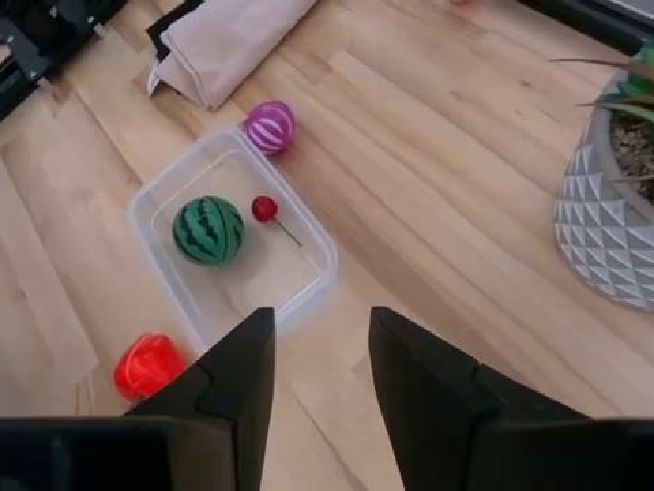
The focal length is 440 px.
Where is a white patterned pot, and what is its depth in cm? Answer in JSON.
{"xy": [643, 205], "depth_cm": 20.9}
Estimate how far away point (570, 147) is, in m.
0.351
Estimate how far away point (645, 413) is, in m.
0.278
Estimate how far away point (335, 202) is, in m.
0.401
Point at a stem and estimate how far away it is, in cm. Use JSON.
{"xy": [262, 209], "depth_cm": 40.5}
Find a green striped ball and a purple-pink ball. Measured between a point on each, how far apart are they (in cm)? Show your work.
Green striped ball: at (207, 228), depth ~ 36.7 cm
Purple-pink ball: at (269, 128), depth ~ 40.5 cm
Difference across the image ~ 10.5 cm
Depth difference = 40.5 - 36.7 = 3.8 cm
Total distance = sqrt(difference across the image**2 + depth difference**2) = sqrt(10.5**2 + 3.8**2) = 11.2 cm
